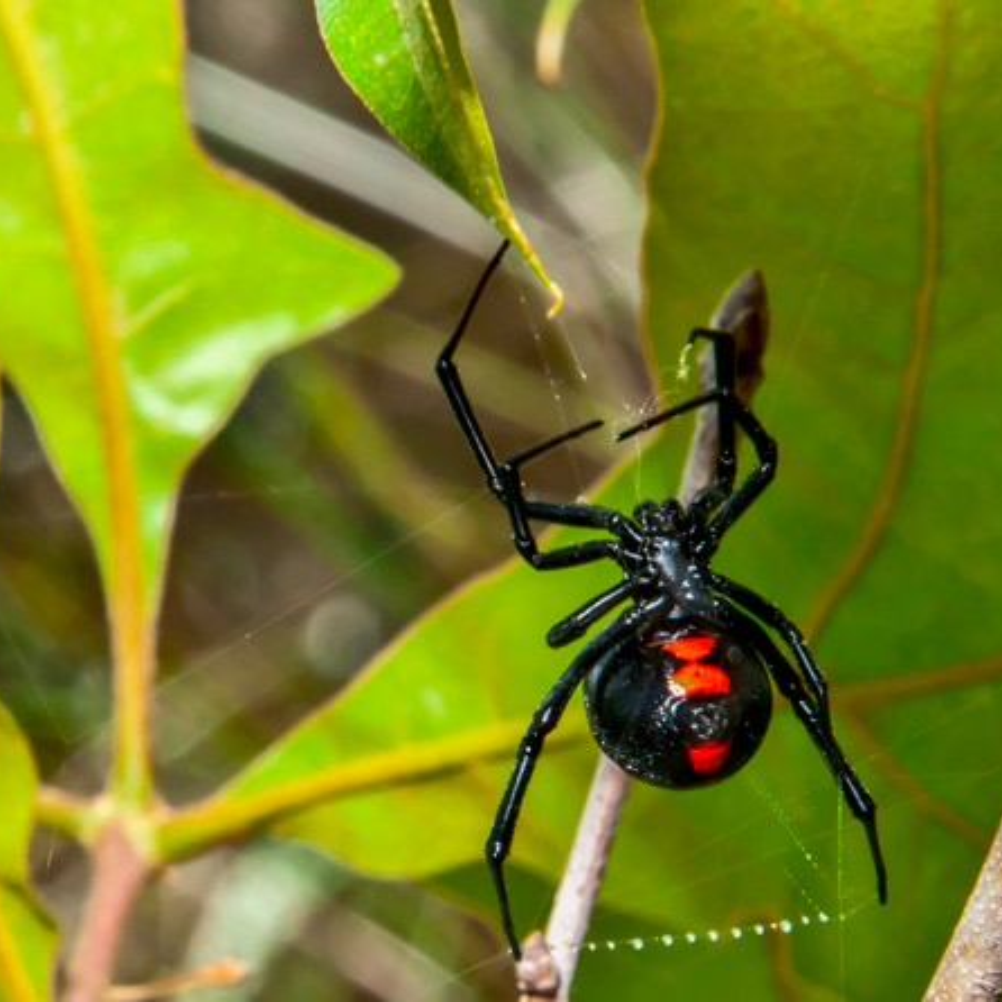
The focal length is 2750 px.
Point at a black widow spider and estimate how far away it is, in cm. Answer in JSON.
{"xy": [666, 627], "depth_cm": 14.0}
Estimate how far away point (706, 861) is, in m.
0.136
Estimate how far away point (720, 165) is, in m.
0.120
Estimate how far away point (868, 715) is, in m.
0.131
